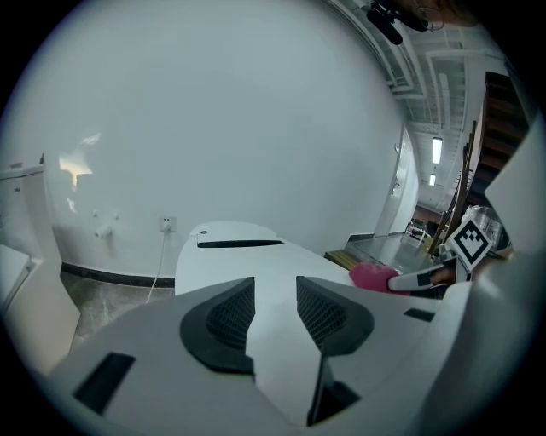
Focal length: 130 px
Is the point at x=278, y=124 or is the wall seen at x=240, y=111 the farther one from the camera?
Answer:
The point at x=278, y=124.
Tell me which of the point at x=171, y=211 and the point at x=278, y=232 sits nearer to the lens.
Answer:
The point at x=171, y=211.
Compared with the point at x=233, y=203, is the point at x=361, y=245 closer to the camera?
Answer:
Nope.
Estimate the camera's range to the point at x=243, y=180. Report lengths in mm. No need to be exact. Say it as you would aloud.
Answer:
Six hundred twenty millimetres.
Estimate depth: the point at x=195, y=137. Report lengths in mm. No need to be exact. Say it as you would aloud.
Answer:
Four hundred fifty-four millimetres.
